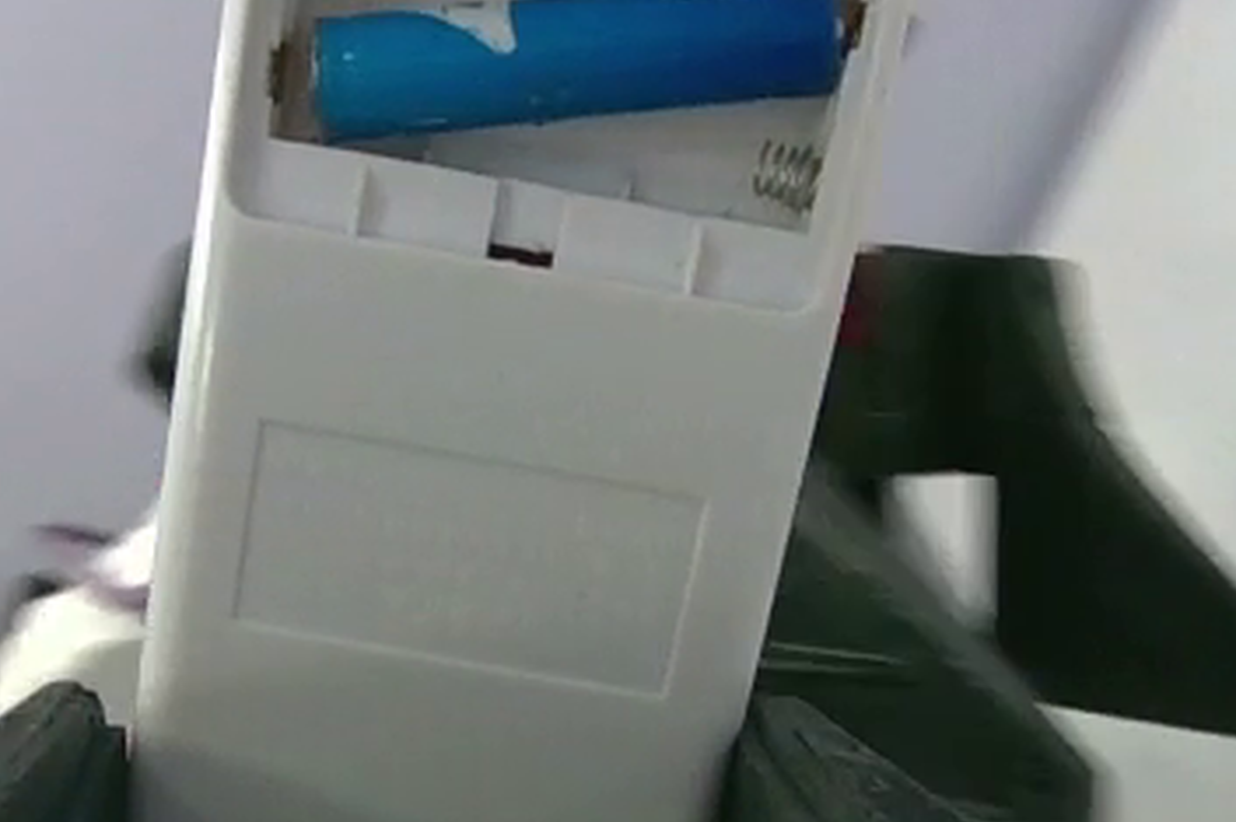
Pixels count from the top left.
Q1. Give me the range from the camera to the blue battery at [737, 36]. Answer in mm. Answer in JSON.
A1. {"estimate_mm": 119}

Q2. Using depth, how far is the faint rectangular label at [435, 554] from the blue battery at [737, 36] in mm? Answer in JSON.
A2. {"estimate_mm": 48}

Q3. Measure the width of the faint rectangular label at [435, 554] from the image. Answer in mm. Answer in JSON.
A3. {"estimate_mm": 17}

Q4. Determine the length of the faint rectangular label at [435, 554]. Answer in mm. Answer in JSON.
A4. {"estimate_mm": 37}

